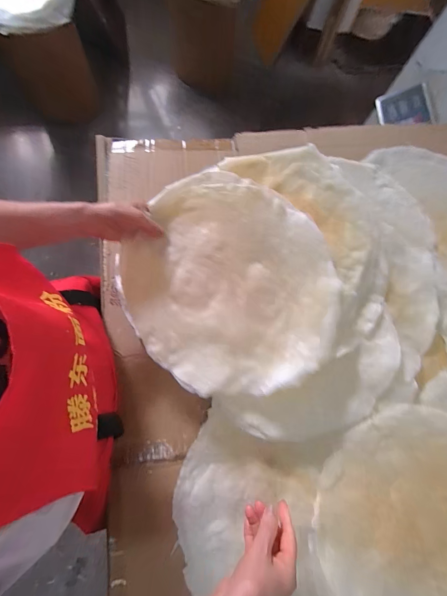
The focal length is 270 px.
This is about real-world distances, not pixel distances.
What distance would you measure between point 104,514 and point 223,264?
1.408 feet

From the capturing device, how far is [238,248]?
45.0cm

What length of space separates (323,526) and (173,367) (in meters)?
0.348

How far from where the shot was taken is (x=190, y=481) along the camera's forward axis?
0.456m

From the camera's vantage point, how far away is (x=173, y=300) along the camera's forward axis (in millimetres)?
435

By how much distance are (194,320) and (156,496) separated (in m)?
0.283

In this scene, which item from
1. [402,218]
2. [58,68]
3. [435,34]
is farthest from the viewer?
[58,68]

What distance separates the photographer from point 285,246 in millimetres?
465

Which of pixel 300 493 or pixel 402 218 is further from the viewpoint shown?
pixel 402 218

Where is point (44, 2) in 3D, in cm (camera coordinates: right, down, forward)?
(-55.9, -92.7, 78.6)

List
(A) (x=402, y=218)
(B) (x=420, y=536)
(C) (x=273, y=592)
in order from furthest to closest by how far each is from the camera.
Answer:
(A) (x=402, y=218) → (B) (x=420, y=536) → (C) (x=273, y=592)

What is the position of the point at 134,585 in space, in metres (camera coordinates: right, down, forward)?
(-0.129, 0.411, 0.417)

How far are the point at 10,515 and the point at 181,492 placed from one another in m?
0.313

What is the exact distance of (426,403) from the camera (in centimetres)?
48.2

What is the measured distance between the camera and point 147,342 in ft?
1.410

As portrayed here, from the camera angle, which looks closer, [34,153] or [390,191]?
[390,191]

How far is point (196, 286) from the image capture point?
0.436 metres

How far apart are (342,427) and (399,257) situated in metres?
0.329

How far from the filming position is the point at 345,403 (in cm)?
46.2

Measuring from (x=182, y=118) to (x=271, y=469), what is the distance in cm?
166.9

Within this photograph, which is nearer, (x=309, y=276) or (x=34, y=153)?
(x=309, y=276)

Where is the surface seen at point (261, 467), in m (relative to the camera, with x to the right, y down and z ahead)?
(0.062, 0.277, 0.464)

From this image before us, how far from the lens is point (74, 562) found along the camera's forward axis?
971 mm
